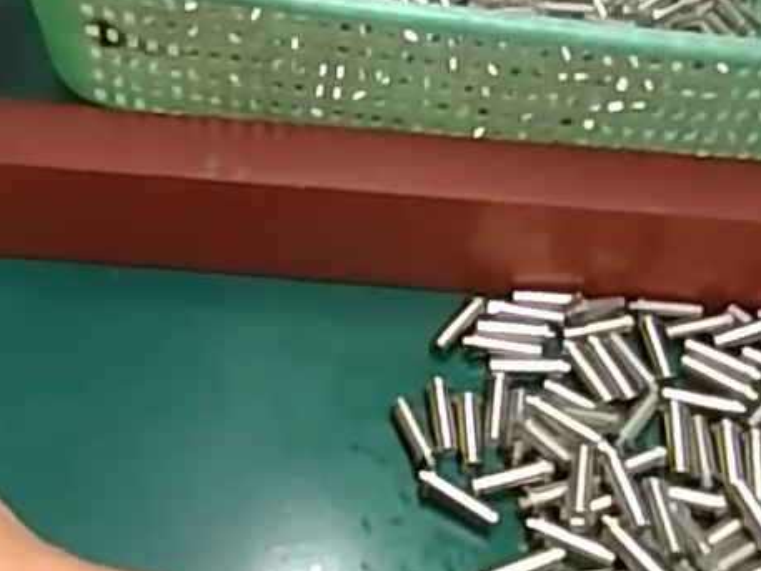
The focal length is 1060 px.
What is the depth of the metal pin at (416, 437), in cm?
26.5
